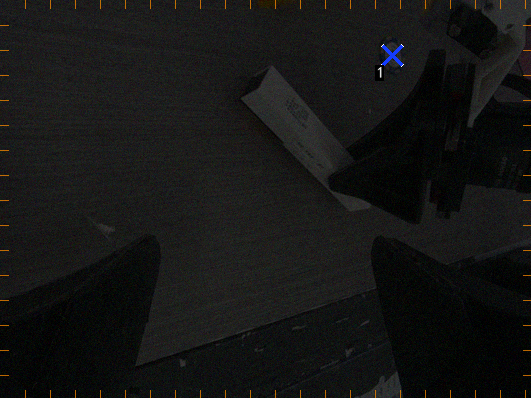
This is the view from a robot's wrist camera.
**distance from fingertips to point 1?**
Distance is 32.8 cm.

